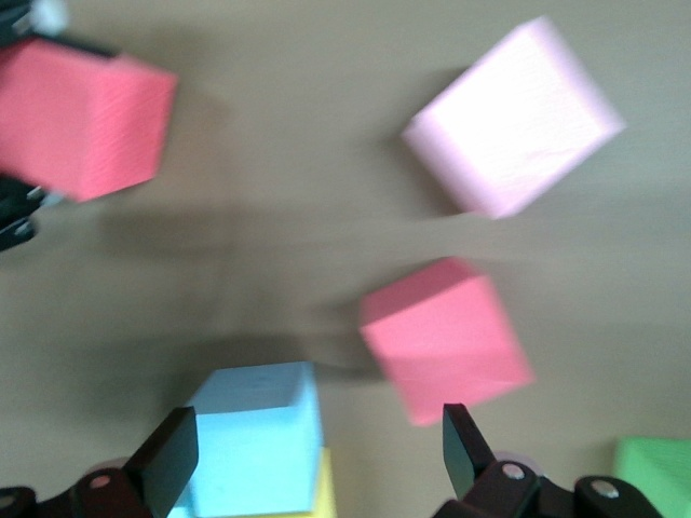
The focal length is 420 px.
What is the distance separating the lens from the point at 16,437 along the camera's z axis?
0.933ft

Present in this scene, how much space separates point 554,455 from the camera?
272 mm

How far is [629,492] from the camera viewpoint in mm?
94

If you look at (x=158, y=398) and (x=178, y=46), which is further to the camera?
(x=158, y=398)

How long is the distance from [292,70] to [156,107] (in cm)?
7.7

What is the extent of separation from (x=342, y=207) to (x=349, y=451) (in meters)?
0.16

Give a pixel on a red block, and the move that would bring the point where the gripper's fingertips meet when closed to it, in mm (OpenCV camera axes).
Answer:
(443, 341), offset (57, -21, 37)

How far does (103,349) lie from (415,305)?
208 millimetres

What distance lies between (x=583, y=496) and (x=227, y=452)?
0.15 metres

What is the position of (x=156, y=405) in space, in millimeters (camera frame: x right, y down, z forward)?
(-127, 96, 276)

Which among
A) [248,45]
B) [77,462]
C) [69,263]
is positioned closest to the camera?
[248,45]

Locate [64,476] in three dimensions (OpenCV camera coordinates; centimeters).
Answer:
(-19.7, 15.0, 28.8)

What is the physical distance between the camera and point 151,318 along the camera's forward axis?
0.27 meters

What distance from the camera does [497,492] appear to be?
96 millimetres

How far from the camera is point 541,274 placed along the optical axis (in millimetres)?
252

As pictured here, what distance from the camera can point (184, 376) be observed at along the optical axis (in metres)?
0.27

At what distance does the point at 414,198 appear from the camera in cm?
24.5
